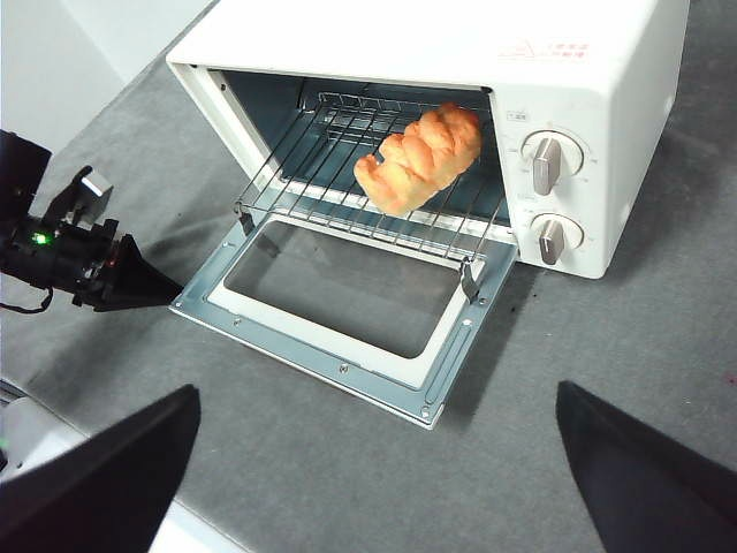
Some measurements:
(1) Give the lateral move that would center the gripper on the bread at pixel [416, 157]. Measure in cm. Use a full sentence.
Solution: The left/right gap between the gripper fingers and the bread at pixel [416, 157] measures 2.9 cm to the right.
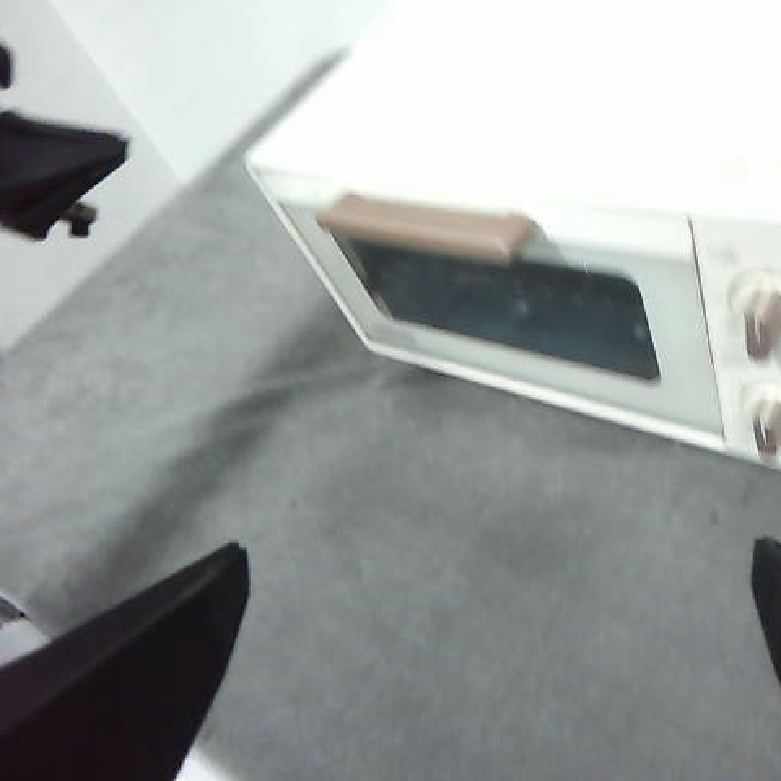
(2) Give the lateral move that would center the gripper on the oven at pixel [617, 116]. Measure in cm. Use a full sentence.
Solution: The left/right gap between the gripper fingers and the oven at pixel [617, 116] measures 5.8 cm to the right.
